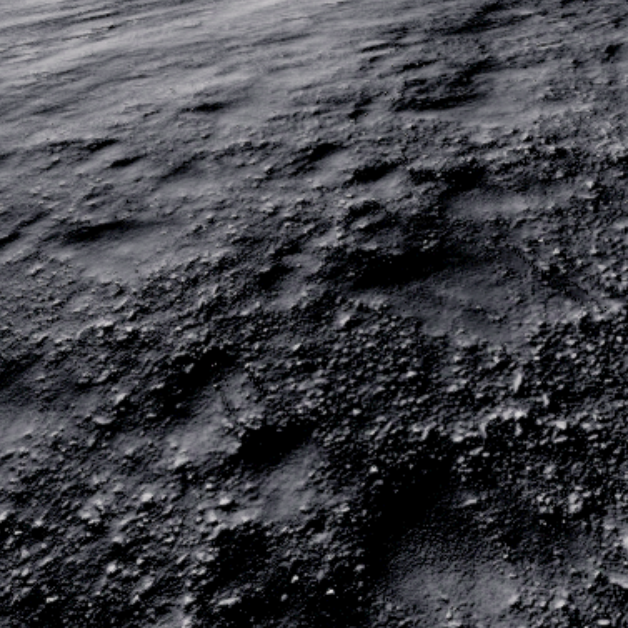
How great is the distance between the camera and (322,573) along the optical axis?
13.3ft

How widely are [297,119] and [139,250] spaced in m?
3.91

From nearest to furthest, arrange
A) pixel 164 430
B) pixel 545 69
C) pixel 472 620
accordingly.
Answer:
pixel 472 620, pixel 164 430, pixel 545 69

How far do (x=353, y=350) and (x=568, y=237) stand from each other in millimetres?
2753

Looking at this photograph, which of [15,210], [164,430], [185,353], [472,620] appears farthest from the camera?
[15,210]

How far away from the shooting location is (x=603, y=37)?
10.1 meters

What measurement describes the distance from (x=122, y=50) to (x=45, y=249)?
9.71m

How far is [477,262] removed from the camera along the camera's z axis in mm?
5955

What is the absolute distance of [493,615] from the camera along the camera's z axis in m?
3.86

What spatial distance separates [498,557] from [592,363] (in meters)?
1.92

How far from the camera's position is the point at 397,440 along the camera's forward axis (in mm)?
4667

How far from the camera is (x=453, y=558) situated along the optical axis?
408 centimetres

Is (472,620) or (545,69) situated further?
(545,69)

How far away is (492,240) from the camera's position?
6158mm

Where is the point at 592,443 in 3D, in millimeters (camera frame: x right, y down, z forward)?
(2080, 945, 4567)

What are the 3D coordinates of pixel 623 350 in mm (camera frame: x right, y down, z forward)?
(2632, 266, 5096)

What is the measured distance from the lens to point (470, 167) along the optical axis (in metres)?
7.14

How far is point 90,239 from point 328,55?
7132mm

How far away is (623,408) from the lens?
15.5ft

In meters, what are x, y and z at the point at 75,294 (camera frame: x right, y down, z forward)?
(-2.89, -0.25, 6.16)

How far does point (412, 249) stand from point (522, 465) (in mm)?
2559

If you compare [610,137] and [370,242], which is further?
[610,137]

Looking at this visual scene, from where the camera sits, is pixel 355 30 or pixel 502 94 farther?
pixel 355 30
